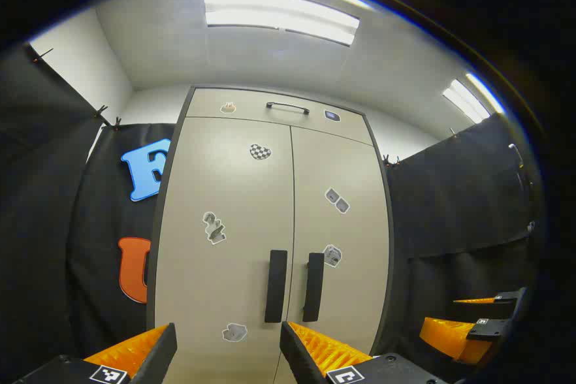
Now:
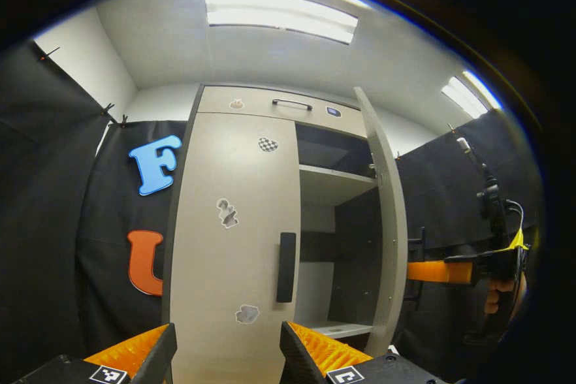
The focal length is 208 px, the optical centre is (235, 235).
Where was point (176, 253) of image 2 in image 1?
[159, 262]
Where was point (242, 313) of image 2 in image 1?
[229, 331]
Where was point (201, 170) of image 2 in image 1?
[188, 178]
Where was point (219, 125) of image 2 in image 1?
[209, 130]
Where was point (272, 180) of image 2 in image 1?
[263, 189]
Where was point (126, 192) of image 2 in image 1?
[117, 197]
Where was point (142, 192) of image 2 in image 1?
[134, 197]
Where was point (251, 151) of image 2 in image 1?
[242, 159]
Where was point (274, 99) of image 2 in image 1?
[269, 102]
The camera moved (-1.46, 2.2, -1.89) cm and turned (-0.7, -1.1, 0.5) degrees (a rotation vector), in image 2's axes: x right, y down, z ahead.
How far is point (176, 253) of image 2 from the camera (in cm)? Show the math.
Match in image 1: (159, 262)
Lens distortion: too large to triangulate
Depth ≈ 36.2 cm
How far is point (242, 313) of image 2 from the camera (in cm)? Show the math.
Match in image 1: (229, 331)
Lens distortion: too large to triangulate
Depth ≈ 35.6 cm
